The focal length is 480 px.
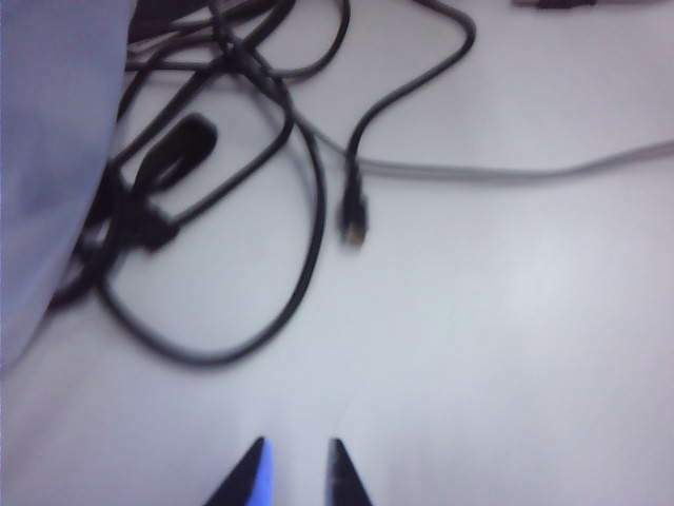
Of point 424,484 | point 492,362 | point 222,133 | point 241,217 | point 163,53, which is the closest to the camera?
point 424,484

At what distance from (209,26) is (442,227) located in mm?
188

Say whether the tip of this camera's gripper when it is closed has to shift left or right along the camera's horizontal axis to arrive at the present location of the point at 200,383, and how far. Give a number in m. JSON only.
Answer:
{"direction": "left", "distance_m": 0.041}

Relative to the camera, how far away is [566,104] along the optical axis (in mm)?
239

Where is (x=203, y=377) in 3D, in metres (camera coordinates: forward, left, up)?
(0.166, 0.049, -0.043)

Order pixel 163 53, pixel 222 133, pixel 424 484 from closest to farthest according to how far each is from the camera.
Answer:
1. pixel 424 484
2. pixel 222 133
3. pixel 163 53

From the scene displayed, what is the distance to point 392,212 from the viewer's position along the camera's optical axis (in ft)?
0.674

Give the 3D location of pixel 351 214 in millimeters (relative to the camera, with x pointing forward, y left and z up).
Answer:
(195, -2, 16)

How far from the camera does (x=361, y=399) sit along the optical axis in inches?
6.27

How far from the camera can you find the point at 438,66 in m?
0.259

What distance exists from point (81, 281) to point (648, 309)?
209mm

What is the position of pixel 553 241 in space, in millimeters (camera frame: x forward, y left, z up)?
(192, -83, 5)

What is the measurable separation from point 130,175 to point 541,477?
0.201m

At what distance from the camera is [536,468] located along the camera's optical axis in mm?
144

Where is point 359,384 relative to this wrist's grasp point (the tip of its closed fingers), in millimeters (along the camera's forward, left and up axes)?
(67, -14, -6)

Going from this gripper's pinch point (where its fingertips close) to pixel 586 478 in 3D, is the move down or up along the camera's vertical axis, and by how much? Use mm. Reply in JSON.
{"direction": "down", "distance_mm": 28}

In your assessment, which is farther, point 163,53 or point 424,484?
point 163,53

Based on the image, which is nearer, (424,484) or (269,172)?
(424,484)

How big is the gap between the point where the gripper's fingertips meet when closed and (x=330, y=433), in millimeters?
62

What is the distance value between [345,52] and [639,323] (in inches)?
7.99

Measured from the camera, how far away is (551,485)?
0.142 metres

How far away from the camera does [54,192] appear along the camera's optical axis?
6.89 inches

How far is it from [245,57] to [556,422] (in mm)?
222

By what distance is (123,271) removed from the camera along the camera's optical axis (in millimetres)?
193

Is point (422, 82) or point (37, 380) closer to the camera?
point (37, 380)

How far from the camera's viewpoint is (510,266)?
186 mm

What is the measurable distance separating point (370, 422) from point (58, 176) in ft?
0.466
